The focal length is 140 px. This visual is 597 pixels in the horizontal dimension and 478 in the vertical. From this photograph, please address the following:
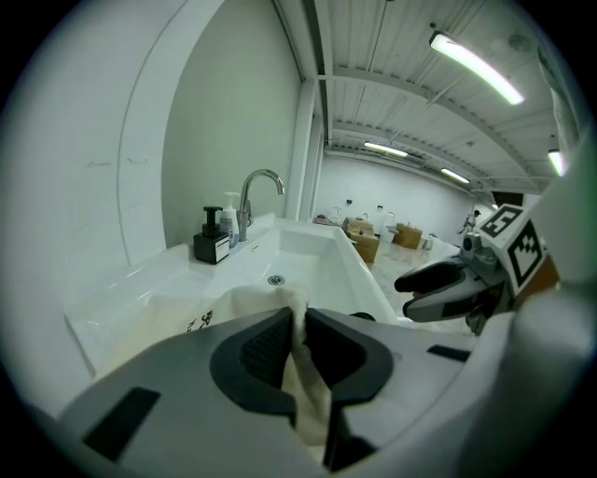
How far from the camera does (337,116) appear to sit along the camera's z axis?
2.62 metres

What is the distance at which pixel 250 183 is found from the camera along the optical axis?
0.46 m

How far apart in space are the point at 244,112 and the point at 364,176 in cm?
469.1

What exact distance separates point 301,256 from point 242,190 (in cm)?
46.8

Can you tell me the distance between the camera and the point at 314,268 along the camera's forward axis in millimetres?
677

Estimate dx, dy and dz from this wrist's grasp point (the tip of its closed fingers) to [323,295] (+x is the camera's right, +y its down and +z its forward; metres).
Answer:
(0.081, 0.148, 0.371)

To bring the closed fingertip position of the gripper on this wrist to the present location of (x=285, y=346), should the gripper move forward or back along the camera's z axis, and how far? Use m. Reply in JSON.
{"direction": "back", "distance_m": 0.023}

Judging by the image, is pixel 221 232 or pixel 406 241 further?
pixel 406 241

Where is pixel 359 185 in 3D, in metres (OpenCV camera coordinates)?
(2.067, -1.833, 4.379)

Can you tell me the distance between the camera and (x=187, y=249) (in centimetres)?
30.9

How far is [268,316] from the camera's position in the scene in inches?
3.39

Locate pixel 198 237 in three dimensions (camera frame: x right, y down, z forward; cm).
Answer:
(-24.7, -0.4, 30.5)

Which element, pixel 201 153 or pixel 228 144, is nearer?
pixel 201 153

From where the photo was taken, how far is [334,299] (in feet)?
1.35

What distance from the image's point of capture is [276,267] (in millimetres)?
645

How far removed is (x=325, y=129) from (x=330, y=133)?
0.20m

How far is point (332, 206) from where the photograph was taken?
471.4 centimetres

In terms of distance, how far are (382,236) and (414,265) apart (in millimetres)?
1994

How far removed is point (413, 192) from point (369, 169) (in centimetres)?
184.7

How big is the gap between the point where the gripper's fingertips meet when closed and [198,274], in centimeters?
30.8

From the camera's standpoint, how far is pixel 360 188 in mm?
4395

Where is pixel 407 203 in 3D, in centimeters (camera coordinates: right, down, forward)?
(387.7, -126.6, 422.7)

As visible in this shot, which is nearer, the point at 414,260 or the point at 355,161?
the point at 414,260

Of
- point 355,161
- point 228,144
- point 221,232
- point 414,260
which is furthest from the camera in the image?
point 355,161

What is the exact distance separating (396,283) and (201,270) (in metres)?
0.41

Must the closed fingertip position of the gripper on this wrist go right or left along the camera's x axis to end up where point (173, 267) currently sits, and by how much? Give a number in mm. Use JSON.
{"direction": "left", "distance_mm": 301}

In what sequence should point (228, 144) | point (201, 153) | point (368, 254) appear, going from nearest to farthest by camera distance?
point (201, 153), point (228, 144), point (368, 254)
